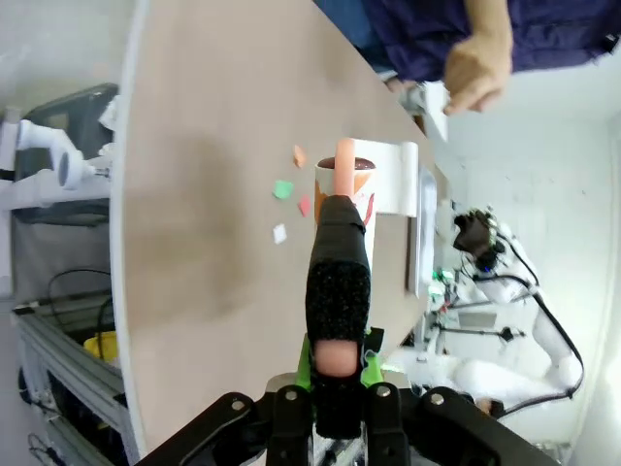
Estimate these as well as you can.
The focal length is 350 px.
Input: distance from camera to the scraps located at (280, 189)?
(A) 0.5 feet
(B) 0.2 feet
(C) 1.1 feet
(D) 2.5 feet
Output: C
Input: Is it the case that the spot at pixel (540, 79) is closer to the camera than the spot at pixel (390, 385)?
(A) Yes
(B) No
Output: B
Input: Nearer to camera: the spot at pixel (288, 289), or the spot at pixel (514, 420)?
(A) the spot at pixel (514, 420)
(B) the spot at pixel (288, 289)
Output: B
Input: Which one is closer up, the spot at pixel (458, 160) or the spot at pixel (555, 257)?
(A) the spot at pixel (555, 257)
(B) the spot at pixel (458, 160)
Output: A
Input: Depth to the spot at pixel (531, 317), please.
(A) 10.9 feet
(B) 21.7 feet
Output: A
